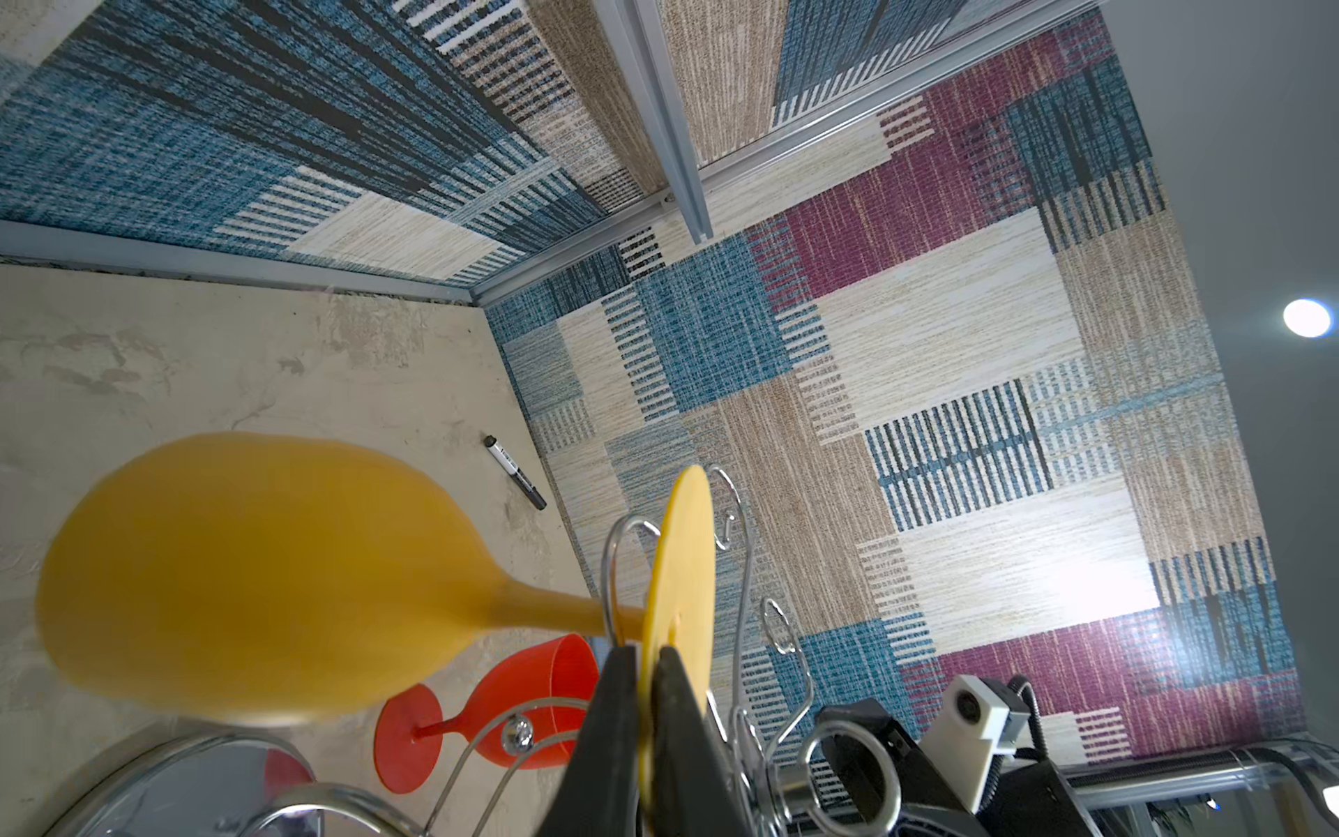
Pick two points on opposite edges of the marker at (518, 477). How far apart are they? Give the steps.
Real size ~ 13.9 cm
Endpoints: (486, 437), (544, 508)
Size in pixels = sqrt((544 - 486)**2 + (508 - 437)**2) = 92 px
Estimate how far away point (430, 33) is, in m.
0.298
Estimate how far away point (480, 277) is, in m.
0.749
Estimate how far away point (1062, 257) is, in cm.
63.0
